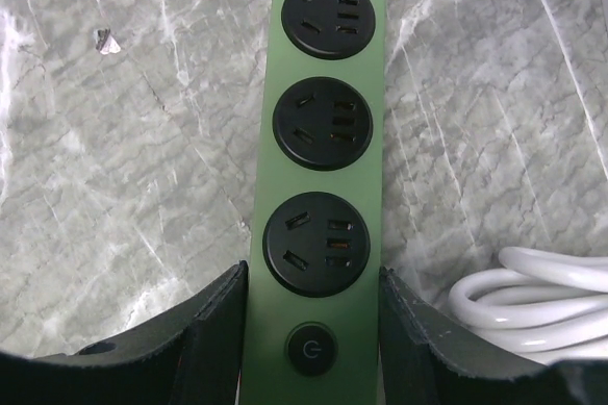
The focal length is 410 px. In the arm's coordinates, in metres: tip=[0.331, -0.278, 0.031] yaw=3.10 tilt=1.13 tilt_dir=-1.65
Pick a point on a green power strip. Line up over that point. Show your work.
Green power strip: pixel (306, 402)
Going straight down, the gripper lands at: (315, 276)
Offset right in the picture ≈ -0.002 m
Offset up in the picture ≈ -0.041 m
Picture right, in the arm's axes = (cos(yaw), sin(yaw)) = (cos(3.10), sin(3.10)) = (-0.999, 0.042)
Picture up, in the arm's axes = (-sin(yaw), cos(yaw)) = (-0.042, -0.999)
Move = offset right * picture right + offset up * picture up = -0.002 * (-0.999, 0.042) + (-0.041) * (-0.042, -0.999) = (0.004, 0.041) m
New position = tip + move = (0.331, -0.278) + (0.004, 0.041) = (0.335, -0.237) m
Length of the move = sqrt(0.004^2 + 0.041^2) = 0.041 m
Lined up already (within 0.02 m)? 0.041 >= 0.02, so no
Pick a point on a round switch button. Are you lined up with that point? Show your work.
Round switch button: pixel (310, 345)
Going straight down, the gripper lands at: (315, 276)
Offset right in the picture ≈ -0.002 m
Offset up in the picture ≈ -0.024 m
Picture right, in the arm's axes = (cos(yaw), sin(yaw)) = (cos(3.10), sin(3.10)) = (-0.999, 0.042)
Picture up, in the arm's axes = (-sin(yaw), cos(yaw)) = (-0.042, -0.999)
Move = offset right * picture right + offset up * picture up = -0.002 * (-0.999, 0.042) + (-0.024) * (-0.042, -0.999) = (0.003, 0.024) m
New position = tip + move = (0.331, -0.278) + (0.003, 0.024) = (0.334, -0.254) m
Length of the move = sqrt(0.003^2 + 0.024^2) = 0.024 m
Lined up (within 0.02 m)? 0.024 >= 0.02, so no
